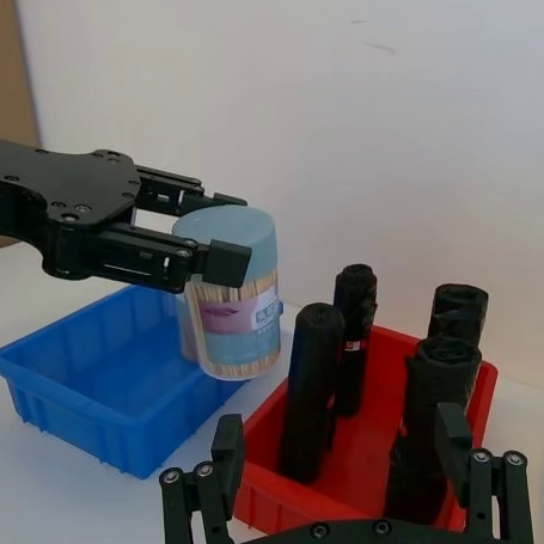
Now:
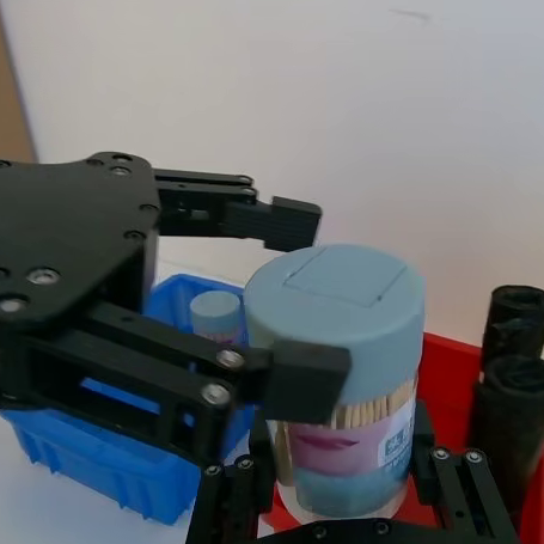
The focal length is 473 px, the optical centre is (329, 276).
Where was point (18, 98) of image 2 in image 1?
[32, 102]
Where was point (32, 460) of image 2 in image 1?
[24, 420]
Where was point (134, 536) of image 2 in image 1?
[110, 486]
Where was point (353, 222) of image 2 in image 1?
[329, 229]
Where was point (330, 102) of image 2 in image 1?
[312, 119]
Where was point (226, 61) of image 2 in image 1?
[223, 79]
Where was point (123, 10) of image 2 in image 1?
[134, 28]
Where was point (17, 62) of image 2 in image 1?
[33, 69]
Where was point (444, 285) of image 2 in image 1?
[408, 289]
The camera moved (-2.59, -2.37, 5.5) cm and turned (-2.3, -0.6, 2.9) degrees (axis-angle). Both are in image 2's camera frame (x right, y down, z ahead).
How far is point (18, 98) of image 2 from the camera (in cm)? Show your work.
Match in image 1: (32, 102)
Lens distortion: small
Corrected for the turn = (32, 102) rotated by (2.3, 0.6, -2.9) degrees = (26, 97)
Shift in x = 26 - 18 = 8 px, too small to triangulate
Depth ~ 70.8 cm
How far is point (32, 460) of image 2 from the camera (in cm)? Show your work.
Match in image 1: (24, 420)
Lens distortion: small
Corrected for the turn = (24, 420) rotated by (2.3, 0.6, -2.9) degrees = (42, 413)
Shift in y = 413 - 460 = -47 px
Pixels from centre = 413 - 276 = 137 px
Depth = (focal length * move down - pixels from centre * move ahead) / shift = (473 * (-2.37) - 137 * 5.5) / (-47) = (-1121.01 - 753.5) / (-47) = -1874.51 / (-47) = 39.9 cm
